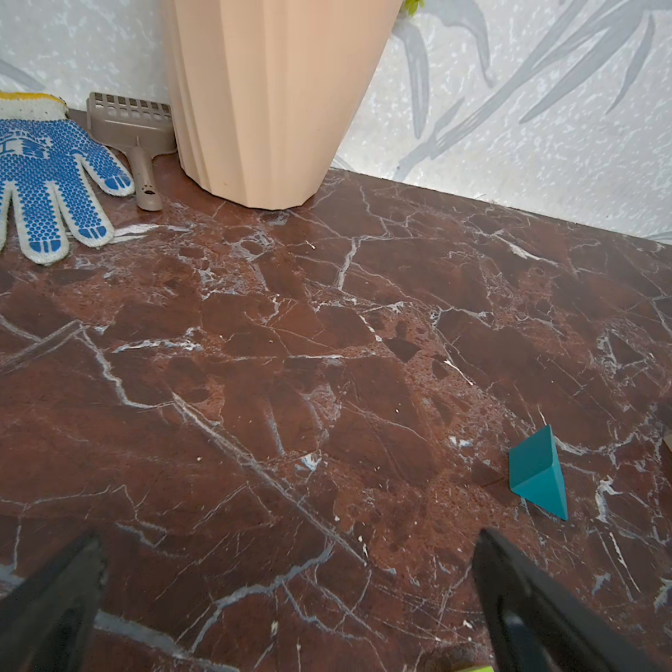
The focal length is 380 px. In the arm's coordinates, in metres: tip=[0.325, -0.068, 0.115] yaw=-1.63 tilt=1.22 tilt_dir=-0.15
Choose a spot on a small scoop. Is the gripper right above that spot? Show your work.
Small scoop: at (131, 125)
Where the gripper would land: (228, 623)
Offset right in the image ≈ -0.134 m
Offset up in the image ≈ 0.367 m
Image right, in the arm's axes = (cos(yaw), sin(yaw)) = (cos(-1.63), sin(-1.63)) = (-0.059, -0.998)
Image up, in the arm's axes = (-sin(yaw), cos(yaw)) = (0.998, -0.059)
Move = offset right × image right + offset up × image up = -0.134 × (-0.059, -0.998) + 0.367 × (0.998, -0.059) = (0.374, 0.112) m
New position = tip + move = (0.325, -0.068) + (0.374, 0.112) = (0.699, 0.044) m
Distance to move = √(0.374² + 0.112²) = 0.390 m
Lined up (within 0.02 m)? 0.390 ≥ 0.02, so no
